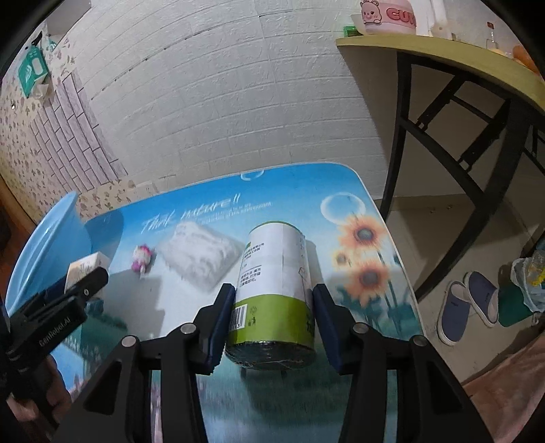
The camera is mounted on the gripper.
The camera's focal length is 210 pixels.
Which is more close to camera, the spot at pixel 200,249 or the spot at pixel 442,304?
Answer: spot at pixel 200,249
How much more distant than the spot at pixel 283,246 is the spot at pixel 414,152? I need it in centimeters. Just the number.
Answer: 52.6
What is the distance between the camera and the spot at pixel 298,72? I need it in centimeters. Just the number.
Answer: 47.9
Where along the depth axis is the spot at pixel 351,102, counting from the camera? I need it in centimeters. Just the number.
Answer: 54.2
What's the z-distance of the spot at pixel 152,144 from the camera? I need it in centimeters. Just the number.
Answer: 65.1
